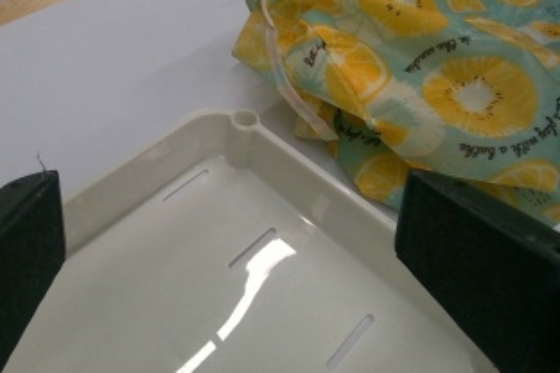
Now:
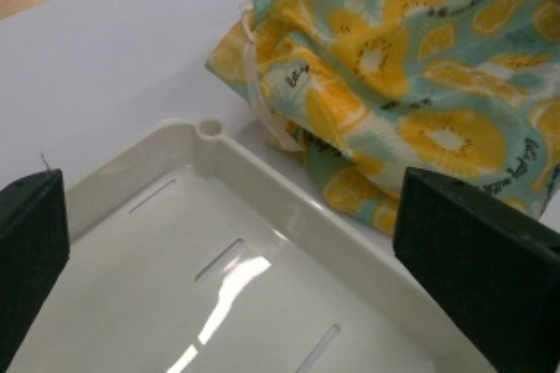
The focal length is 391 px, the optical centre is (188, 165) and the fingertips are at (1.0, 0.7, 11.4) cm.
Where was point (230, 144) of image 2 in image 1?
[265, 134]
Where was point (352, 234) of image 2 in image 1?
[388, 221]
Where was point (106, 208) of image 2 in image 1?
[141, 196]
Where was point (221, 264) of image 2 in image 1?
[251, 254]
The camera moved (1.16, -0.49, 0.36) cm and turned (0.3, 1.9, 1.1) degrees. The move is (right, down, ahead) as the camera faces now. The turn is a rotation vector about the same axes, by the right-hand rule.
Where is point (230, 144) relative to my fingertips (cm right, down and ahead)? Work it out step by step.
Same point in image 1: (265, 134)
Lens distortion: small
Without the rotation = (265, 134) rotated by (-0.3, -1.9, -1.1) degrees = (251, 135)
Parallax in x = 251 - 230 = 21 px
Pixels from centre = 251 - 188 = 63 px
Depth = (focal length * move right - pixels from centre * move ahead) / parallax = (391 * 1.16 - 63 * 0.36) / 21 = (453.56 - 22.68) / 21 = 430.88 / 21 = 20.5 cm
Right of the camera = (x - centre x) * depth / focal length = (230 - 188) * 20.5 / 391 = 2.2 cm
Down from the camera = (y - centre y) * depth / focal length = (144 - 165) * 20.5 / 391 = -1.1 cm
From the fingertips = (right, down, depth) - fingertips = (2.2, -1.1, 20.5) - (1.0, 0.7, 11.4) = (1.2, -1.8, 9.1) cm
Would closing now pinch that exact spot? no
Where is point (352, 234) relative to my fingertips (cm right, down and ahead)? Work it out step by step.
Same point in image 1: (388, 221)
Lens distortion: small
Without the rotation = (388, 221) rotated by (-0.3, -1.9, -1.1) degrees = (373, 218)
Parallax in x = 373 - 352 = 21 px
Pixels from centre = 373 - 188 = 185 px
Depth = (focal length * move right - pixels from centre * move ahead) / parallax = (391 * 1.16 - 185 * 0.36) / 21 = (453.56 - 66.6) / 21 = 386.96 / 21 = 18.4 cm
Right of the camera = (x - centre x) * depth / focal length = (352 - 188) * 18.4 / 391 = 7.7 cm
Down from the camera = (y - centre y) * depth / focal length = (234 - 165) * 18.4 / 391 = 3.2 cm
From the fingertips = (right, down, depth) - fingertips = (7.7, 3.2, 18.4) - (1.0, 0.7, 11.4) = (6.7, 2.5, 7.0) cm
Would closing now pinch that exact spot? no
